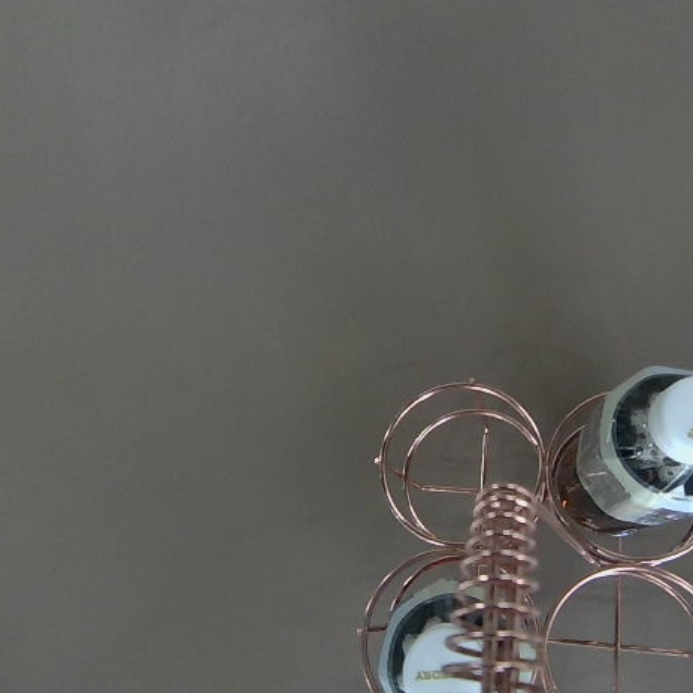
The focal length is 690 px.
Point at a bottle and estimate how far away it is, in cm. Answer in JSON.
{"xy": [663, 444], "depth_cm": 28.8}
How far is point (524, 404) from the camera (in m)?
0.485
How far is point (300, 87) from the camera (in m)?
0.539
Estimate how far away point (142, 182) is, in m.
0.564
